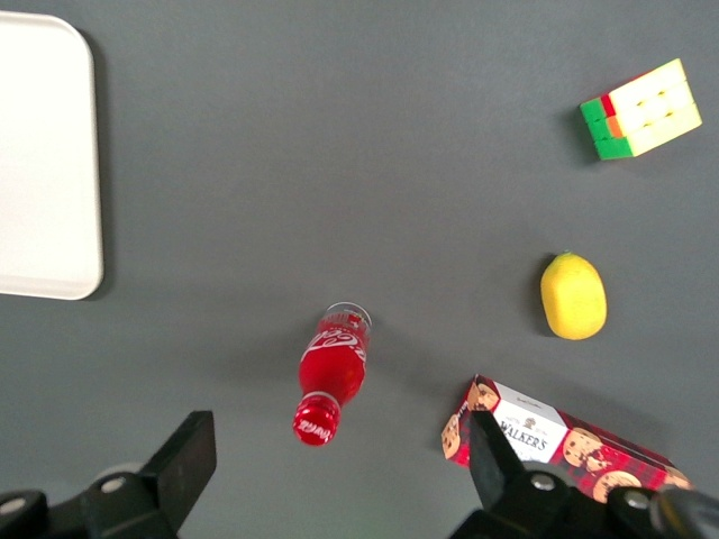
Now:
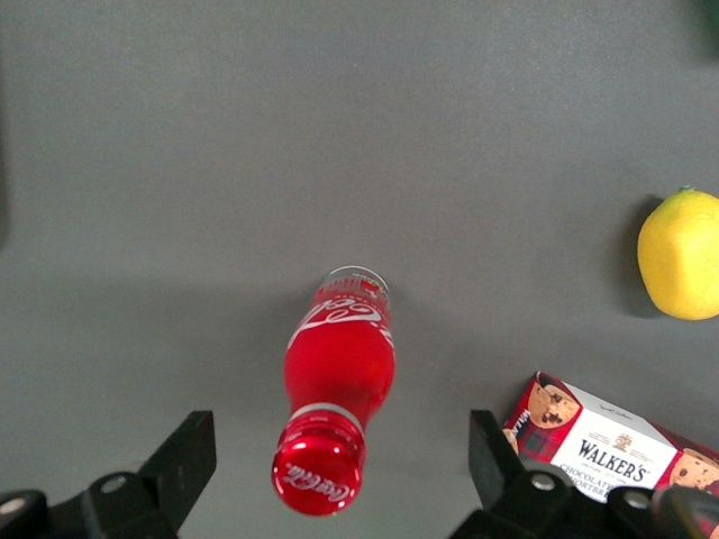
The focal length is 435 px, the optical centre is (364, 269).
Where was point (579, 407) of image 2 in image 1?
[498, 398]
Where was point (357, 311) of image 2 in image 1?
[342, 339]
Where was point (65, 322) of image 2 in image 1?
[151, 340]
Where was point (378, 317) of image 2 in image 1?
[355, 341]
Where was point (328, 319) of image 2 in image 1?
[324, 344]
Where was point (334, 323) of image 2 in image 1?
[327, 347]
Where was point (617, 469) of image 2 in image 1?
[526, 442]
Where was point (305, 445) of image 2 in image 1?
[309, 411]
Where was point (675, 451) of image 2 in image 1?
[567, 429]
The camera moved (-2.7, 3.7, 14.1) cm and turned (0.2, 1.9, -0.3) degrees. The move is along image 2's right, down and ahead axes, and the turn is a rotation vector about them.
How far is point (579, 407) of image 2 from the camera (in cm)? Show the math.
Same point in image 1: (498, 398)
Lens distortion: small
Corrected for the turn = (498, 398) rotated by (-0.2, -1.9, 0.3) degrees = (482, 399)
Parallax in x = 482 - 579 = -97 px
Pixels from centre = 482 - 364 = 118 px
Depth = (focal length * move right - pixels from centre * move ahead) / parallax = (435 * (-2.7) - 118 * 14.1) / (-97) = (-1174.5 - 1663.8) / (-97) = -2838.3 / (-97) = 29.3 cm
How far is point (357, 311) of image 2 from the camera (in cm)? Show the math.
Same point in image 1: (342, 339)
Lens distortion: small
Corrected for the turn = (342, 339) rotated by (-0.2, -1.9, 0.3) degrees = (327, 341)
Parallax in x = 327 - 357 = -30 px
Pixels from centre = 327 - 364 = -37 px
Depth = (focal length * move right - pixels from centre * move ahead) / parallax = (435 * (-2.7) - (-37) * 14.1) / (-30) = (-1174.5 - (-521.7)) / (-30) = -652.8 / (-30) = 21.8 cm
